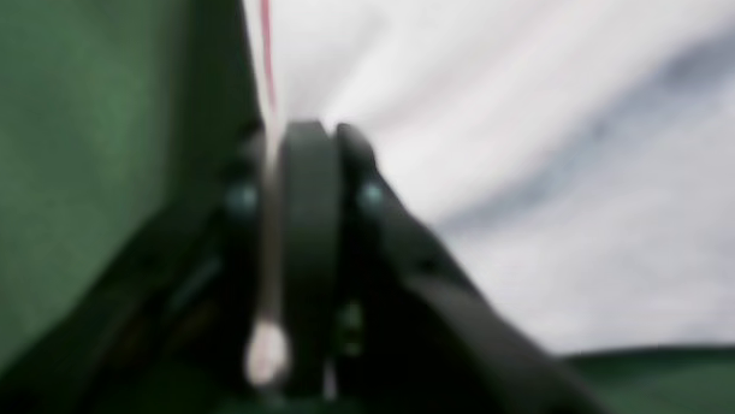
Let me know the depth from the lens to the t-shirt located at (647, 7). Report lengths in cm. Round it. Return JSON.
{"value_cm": 20}
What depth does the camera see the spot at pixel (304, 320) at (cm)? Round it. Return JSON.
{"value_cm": 10}
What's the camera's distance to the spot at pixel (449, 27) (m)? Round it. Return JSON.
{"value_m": 0.18}
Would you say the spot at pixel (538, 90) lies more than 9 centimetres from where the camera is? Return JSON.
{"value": true}
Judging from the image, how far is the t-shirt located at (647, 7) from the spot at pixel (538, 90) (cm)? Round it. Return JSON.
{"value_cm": 5}
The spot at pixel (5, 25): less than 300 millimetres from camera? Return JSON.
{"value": true}
